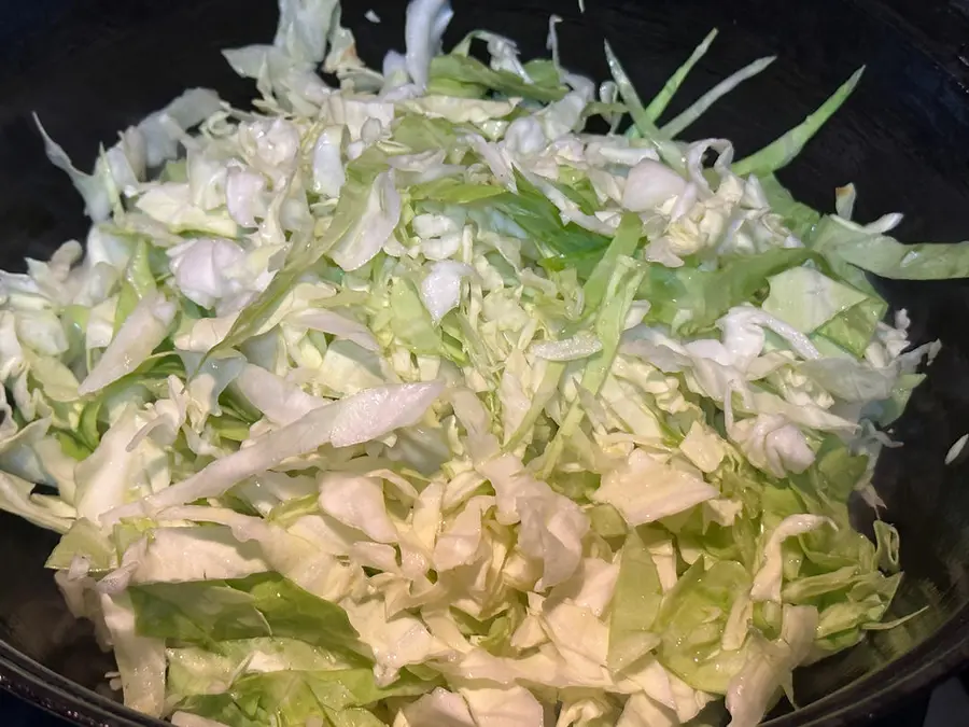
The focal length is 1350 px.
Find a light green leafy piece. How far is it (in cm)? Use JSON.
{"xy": [796, 135], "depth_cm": 41.6}
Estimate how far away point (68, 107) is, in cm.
41.3
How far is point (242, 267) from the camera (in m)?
0.379
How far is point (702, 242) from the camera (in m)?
0.379
